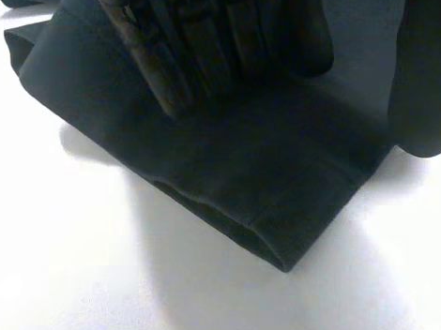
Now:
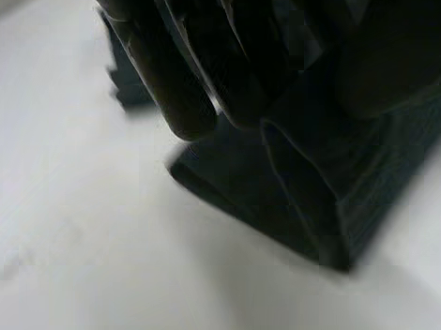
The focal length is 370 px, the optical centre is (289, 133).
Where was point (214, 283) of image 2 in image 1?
[178, 323]
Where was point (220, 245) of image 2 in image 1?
[197, 265]
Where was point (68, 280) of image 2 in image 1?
out of view
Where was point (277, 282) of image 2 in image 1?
out of view
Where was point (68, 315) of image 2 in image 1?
out of view
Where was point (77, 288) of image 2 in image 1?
out of view
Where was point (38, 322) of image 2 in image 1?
out of view
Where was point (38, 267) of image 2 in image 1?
out of view
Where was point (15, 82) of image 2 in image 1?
out of view
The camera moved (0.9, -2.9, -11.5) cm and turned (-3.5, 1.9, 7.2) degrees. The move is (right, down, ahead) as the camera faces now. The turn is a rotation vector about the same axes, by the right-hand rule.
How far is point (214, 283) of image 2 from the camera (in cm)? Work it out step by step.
Match in image 1: (178, 323)
Lens distortion: small
Without the rotation = (178, 323) rotated by (3.5, -1.9, -7.2) degrees = (191, 310)
Disparity in y = 310 - 283 = 27 px
Pixels from centre = 310 - 133 = 177 px
Depth = (focal length * move down - pixels from centre * move ahead) / disparity = (370 * (-2.9) - 177 * (-11.5)) / 27 = (-1073 - (-2035.5)) / 27 = 962.5 / 27 = 35.6 cm
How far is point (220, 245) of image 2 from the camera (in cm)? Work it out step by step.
Match in image 1: (197, 265)
Lens distortion: small
Without the rotation = (197, 265) rotated by (3.5, -1.9, -7.2) degrees = (202, 252)
Disparity in x = 202 - 220 = -18 px
Pixels from centre = 202 - 289 = -87 px
Depth = (focal length * move right - pixels from centre * move ahead) / disparity = (370 * 0.9 - (-87) * (-11.5)) / (-18) = (333 - 1000.5) / (-18) = -667.5 / (-18) = 37.1 cm
